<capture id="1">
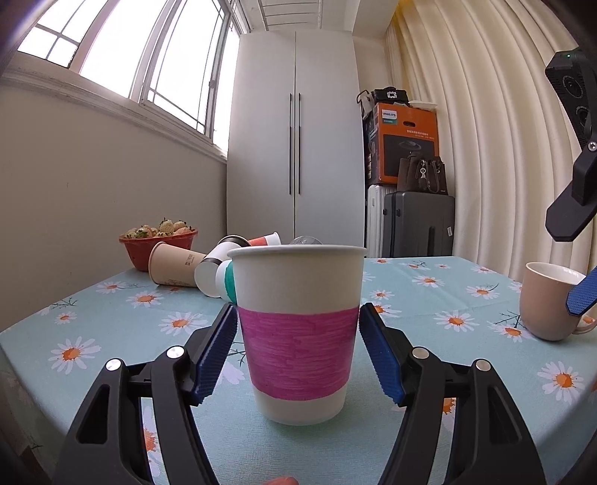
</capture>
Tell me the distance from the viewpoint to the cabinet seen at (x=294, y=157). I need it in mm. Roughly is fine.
1548 mm
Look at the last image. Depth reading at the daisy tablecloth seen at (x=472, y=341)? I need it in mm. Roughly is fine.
166 mm
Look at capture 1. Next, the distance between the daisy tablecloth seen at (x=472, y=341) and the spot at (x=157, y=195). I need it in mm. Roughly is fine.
1100 mm
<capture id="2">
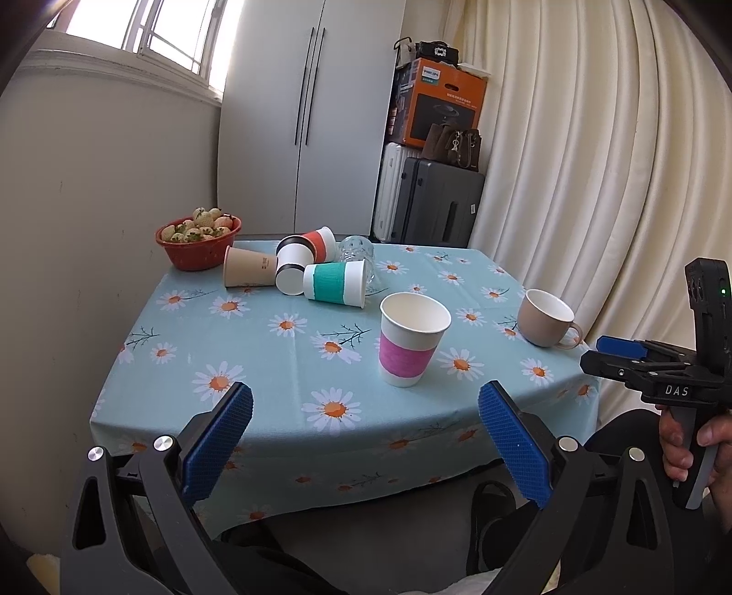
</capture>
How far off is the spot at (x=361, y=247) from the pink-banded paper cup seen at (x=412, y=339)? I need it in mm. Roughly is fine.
264 mm
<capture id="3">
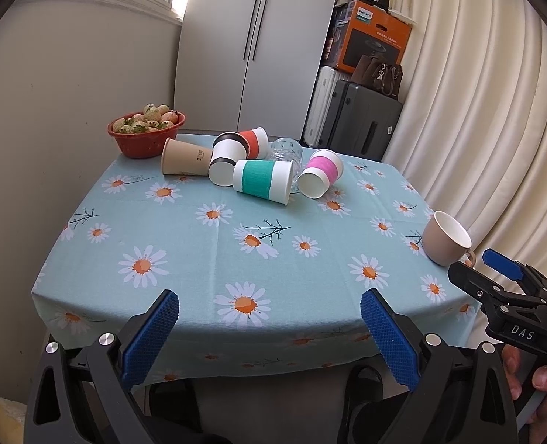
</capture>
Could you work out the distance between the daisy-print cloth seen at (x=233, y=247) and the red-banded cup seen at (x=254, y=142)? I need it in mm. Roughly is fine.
251 mm
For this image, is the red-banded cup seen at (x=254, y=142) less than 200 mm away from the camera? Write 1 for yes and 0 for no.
0
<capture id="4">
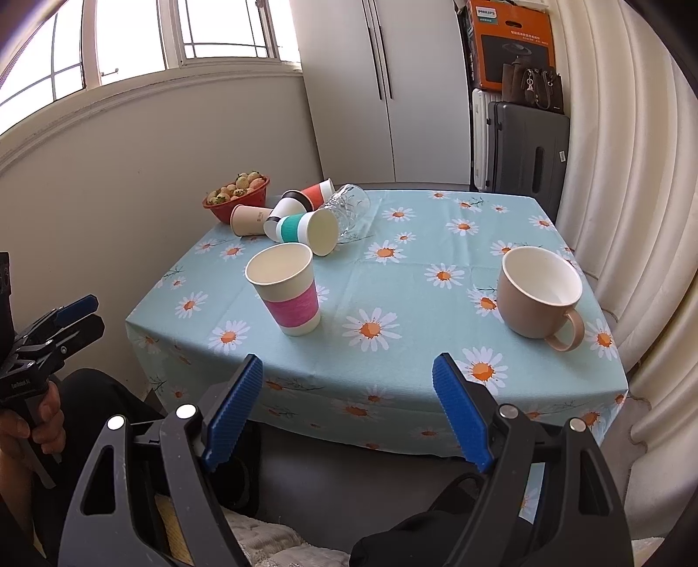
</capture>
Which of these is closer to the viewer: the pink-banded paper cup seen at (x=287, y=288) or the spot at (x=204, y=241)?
the pink-banded paper cup seen at (x=287, y=288)
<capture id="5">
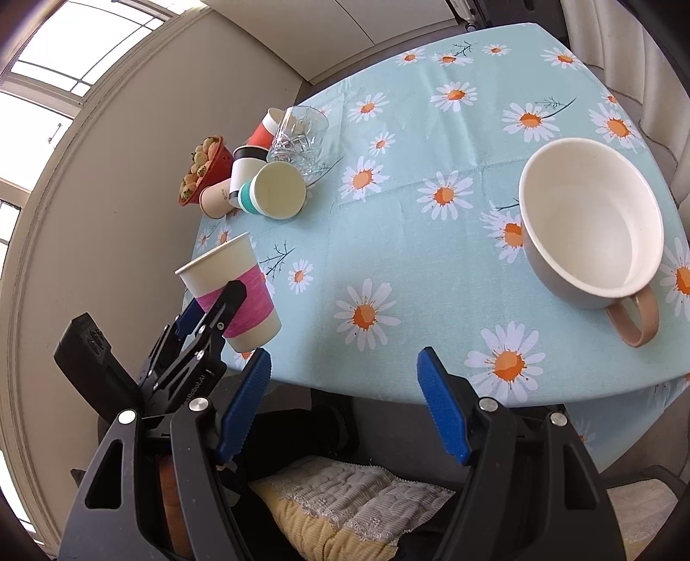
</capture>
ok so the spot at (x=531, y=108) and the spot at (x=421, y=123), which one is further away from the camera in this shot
the spot at (x=421, y=123)
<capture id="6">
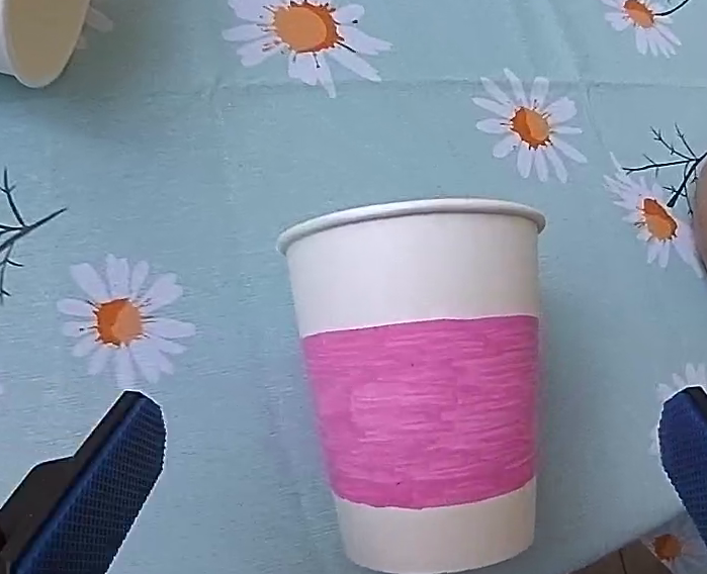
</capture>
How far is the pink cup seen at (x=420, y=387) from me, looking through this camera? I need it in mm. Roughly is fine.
143 mm
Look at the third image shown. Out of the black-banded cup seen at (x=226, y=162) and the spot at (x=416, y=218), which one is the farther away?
the spot at (x=416, y=218)
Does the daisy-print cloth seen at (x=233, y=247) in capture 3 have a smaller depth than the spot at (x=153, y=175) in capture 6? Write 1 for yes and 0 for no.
0
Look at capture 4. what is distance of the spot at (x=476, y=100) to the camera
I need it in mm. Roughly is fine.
1085 mm
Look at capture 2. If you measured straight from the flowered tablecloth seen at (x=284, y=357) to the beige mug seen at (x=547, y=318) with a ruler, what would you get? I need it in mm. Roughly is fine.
392 mm
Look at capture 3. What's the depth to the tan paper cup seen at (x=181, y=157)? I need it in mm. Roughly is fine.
366 mm
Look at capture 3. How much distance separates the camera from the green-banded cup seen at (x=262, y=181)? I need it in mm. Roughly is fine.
353 mm
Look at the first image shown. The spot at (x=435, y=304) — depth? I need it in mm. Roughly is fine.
258 mm
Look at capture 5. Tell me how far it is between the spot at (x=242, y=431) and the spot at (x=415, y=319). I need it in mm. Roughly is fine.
167 mm
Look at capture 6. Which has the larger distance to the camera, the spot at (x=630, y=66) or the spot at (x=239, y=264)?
the spot at (x=630, y=66)
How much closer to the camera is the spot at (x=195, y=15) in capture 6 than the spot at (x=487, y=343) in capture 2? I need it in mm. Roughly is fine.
198 mm
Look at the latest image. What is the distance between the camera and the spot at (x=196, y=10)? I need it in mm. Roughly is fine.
221 mm
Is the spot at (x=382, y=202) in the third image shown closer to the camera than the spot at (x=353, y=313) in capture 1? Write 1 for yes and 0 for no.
0
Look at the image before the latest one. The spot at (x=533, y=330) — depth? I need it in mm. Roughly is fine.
152 mm
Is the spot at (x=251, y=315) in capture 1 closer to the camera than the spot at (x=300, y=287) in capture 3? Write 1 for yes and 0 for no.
1
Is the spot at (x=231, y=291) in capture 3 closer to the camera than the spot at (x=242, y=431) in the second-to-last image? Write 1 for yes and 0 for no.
0
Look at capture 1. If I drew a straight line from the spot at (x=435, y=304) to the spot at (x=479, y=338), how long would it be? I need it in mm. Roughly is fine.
92 mm
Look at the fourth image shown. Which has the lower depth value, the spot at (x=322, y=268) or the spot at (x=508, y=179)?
the spot at (x=322, y=268)
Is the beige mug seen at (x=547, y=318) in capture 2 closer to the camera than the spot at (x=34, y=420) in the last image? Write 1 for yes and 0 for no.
0
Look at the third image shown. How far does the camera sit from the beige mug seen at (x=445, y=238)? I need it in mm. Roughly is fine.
311 mm
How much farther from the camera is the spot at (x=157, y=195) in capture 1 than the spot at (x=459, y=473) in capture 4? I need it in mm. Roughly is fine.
388 mm
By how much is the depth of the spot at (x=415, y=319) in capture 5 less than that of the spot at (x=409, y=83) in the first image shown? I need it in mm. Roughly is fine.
1185 mm
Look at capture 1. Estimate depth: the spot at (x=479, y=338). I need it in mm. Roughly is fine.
168 mm
